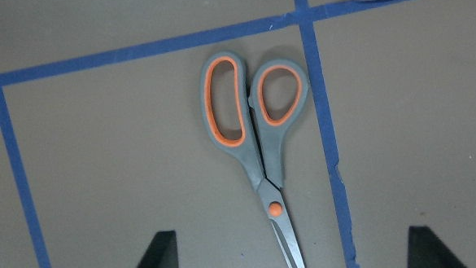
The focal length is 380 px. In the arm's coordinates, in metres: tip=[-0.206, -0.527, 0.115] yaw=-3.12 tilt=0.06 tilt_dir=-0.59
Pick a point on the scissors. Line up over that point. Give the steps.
Scissors: pixel (257, 151)
Going straight down, the gripper lands at: (287, 166)
Error right in the picture ≈ -0.022 m
Error up in the picture ≈ 0.012 m
Picture right, in the arm's axes = (cos(yaw), sin(yaw)) = (cos(-3.12), sin(-3.12)) = (-1.000, -0.022)
Picture up, in the arm's axes = (-sin(yaw), cos(yaw)) = (0.022, -1.000)
Move = error right · picture right + error up · picture up = -0.022 · (-1.000, -0.022) + 0.012 · (0.022, -1.000) = (0.022, -0.012) m
Goal = tip + move = (-0.206, -0.527) + (0.022, -0.012) = (-0.184, -0.539) m
Length of the move = √(0.022² + (-0.012)²) = 0.025 m
Lined up before moving (within 0.02 m)? 0.025 ≥ 0.02, so no
